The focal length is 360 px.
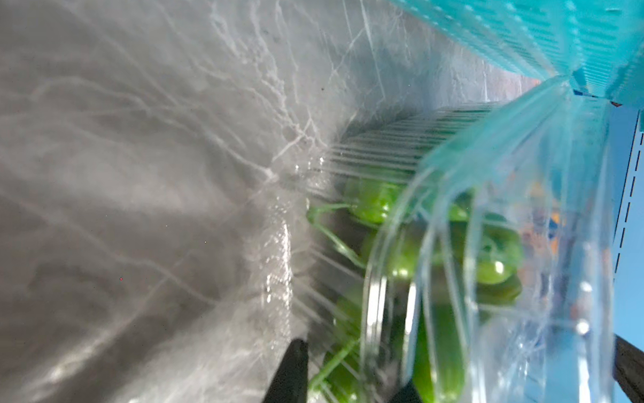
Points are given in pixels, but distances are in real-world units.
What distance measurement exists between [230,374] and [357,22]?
0.12 meters

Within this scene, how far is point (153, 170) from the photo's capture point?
0.265ft

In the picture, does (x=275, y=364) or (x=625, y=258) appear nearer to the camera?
(x=275, y=364)

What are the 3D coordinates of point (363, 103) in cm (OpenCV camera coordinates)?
(1.6, -3.7, 13.8)

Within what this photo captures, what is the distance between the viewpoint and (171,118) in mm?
81

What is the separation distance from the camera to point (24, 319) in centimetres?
7.0

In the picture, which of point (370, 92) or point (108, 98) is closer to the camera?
point (108, 98)

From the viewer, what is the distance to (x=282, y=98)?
105mm

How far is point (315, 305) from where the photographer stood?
0.14 meters

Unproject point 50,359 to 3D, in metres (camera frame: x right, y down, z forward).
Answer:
(-0.051, 0.027, 0.076)

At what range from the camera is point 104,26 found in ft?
0.22

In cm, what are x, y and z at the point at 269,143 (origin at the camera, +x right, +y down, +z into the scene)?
(-1.5, -1.6, 10.5)

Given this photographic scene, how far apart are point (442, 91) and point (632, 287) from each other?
0.68 metres

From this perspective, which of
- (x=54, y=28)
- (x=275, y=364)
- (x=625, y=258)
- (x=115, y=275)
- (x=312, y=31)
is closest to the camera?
(x=54, y=28)

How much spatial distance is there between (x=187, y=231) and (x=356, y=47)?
0.08 meters

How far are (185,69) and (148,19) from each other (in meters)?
0.01

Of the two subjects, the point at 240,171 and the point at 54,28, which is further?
the point at 240,171

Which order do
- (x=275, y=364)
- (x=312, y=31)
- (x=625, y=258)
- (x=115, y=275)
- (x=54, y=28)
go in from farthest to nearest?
(x=625, y=258), (x=275, y=364), (x=312, y=31), (x=115, y=275), (x=54, y=28)

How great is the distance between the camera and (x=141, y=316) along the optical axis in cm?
8.8

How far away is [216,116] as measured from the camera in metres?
0.09

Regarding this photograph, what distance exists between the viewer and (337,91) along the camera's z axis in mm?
124
